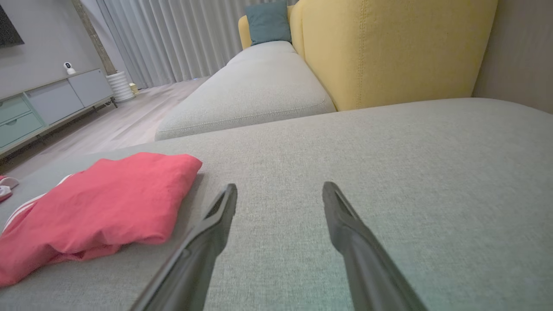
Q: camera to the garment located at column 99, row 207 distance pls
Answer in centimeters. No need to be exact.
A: 19 centimeters
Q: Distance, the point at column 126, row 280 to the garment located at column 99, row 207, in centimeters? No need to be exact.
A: 7 centimeters
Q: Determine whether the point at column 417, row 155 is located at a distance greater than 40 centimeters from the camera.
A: nope
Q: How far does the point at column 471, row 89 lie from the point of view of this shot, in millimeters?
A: 491 millimeters
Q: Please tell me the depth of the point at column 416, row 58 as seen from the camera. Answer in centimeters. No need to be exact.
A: 44 centimeters
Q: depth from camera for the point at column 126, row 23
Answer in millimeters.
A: 3077 millimeters
